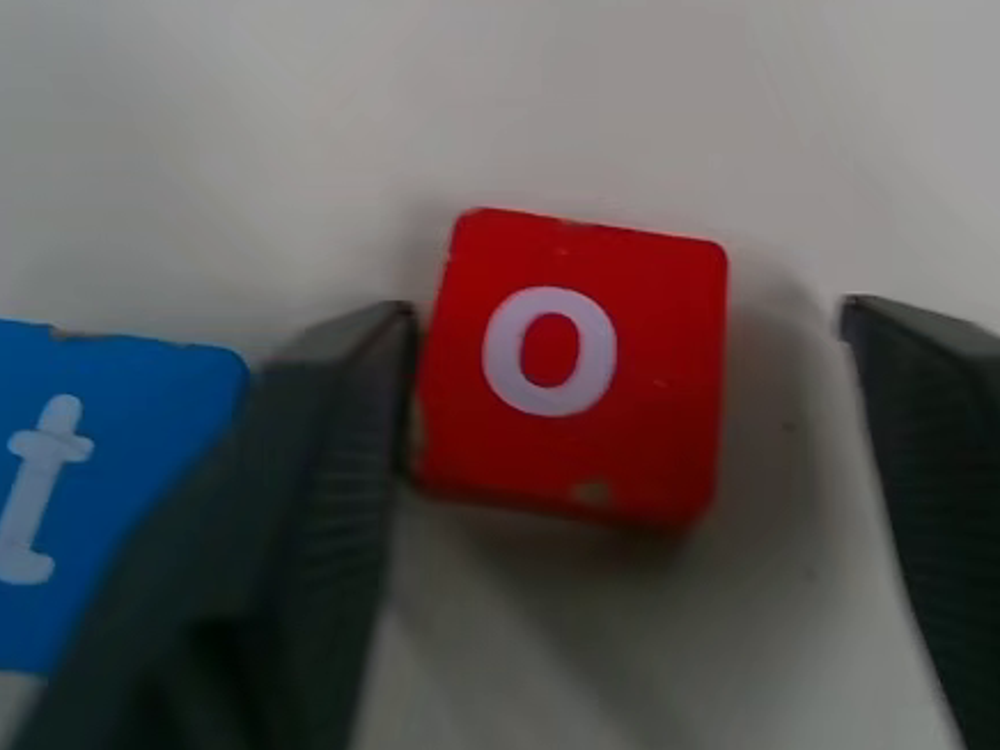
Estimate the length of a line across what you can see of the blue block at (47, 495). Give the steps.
True span ≈ 3.1 cm
Edges: (25, 670), (68, 336)
Apparent span = √((68 - 25)² + (670 - 336)²) = 337 px
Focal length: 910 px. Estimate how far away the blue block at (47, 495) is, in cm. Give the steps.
Depth = focal length × true span / apparent span = 910 × 3.1 / 337 = 8.4 cm
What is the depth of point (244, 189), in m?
0.11
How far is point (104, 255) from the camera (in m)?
0.10
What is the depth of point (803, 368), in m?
0.10
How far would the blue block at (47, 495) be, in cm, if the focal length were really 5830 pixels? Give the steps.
Depth = focal length × true span / apparent span = 5830 × 3.1 / 337 = 53.6 cm
